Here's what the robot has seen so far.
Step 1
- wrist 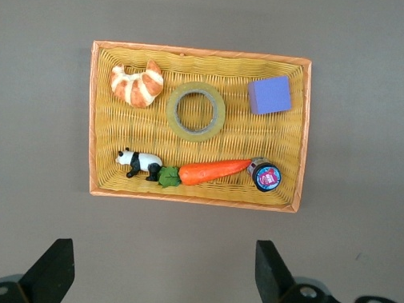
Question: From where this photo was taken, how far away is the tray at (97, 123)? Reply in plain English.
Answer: Roughly 0.571 metres.

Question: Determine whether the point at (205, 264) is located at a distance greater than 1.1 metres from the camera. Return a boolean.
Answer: false

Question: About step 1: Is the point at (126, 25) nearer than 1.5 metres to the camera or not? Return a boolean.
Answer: true

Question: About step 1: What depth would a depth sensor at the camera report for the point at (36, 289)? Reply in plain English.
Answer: 0.114 metres from the camera.

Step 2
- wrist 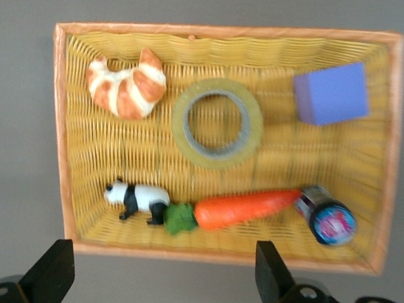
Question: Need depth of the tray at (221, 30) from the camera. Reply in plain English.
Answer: 0.347 metres from the camera.

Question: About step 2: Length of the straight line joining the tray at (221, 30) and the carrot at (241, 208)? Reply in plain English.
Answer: They're about 0.226 metres apart.

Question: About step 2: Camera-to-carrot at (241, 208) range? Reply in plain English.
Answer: It's about 0.418 metres away.

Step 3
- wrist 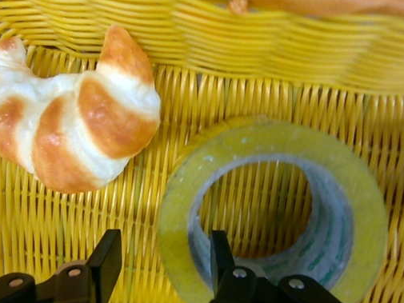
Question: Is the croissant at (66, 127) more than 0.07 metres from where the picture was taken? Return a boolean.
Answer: true

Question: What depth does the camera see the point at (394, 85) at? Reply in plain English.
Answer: About 0.176 metres from the camera.

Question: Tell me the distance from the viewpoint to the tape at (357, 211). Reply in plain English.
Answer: 0.156 metres or so.

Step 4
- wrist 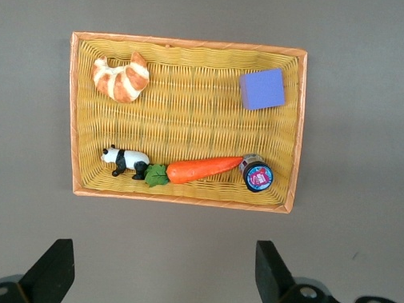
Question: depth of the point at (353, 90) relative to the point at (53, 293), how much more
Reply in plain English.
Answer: That's about 0.464 metres.

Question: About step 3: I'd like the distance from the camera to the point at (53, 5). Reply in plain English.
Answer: 0.143 metres, roughly.

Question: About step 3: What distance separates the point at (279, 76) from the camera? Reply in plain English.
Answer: The camera is 0.183 metres from the point at (279, 76).

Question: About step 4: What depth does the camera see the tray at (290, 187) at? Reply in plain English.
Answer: Approximately 0.549 metres.

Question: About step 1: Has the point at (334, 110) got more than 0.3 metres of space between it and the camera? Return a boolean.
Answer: true

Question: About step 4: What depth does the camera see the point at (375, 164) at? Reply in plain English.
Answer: It's about 0.618 metres away.

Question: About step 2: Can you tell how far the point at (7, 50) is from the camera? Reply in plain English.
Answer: It's about 0.412 metres away.

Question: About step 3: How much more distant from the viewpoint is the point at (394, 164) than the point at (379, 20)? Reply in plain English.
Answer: The point at (394, 164) sits 0.066 metres further back.

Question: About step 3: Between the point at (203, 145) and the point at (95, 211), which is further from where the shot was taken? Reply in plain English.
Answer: The point at (95, 211), it's more distant.

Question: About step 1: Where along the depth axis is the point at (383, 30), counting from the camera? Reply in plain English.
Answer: Depth: 0.617 metres.

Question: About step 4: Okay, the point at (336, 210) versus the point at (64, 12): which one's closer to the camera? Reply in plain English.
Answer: Going with the point at (64, 12).

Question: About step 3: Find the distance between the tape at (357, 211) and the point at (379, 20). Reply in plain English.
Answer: About 0.087 metres.

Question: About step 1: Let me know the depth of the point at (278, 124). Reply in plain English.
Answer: 0.620 metres from the camera.

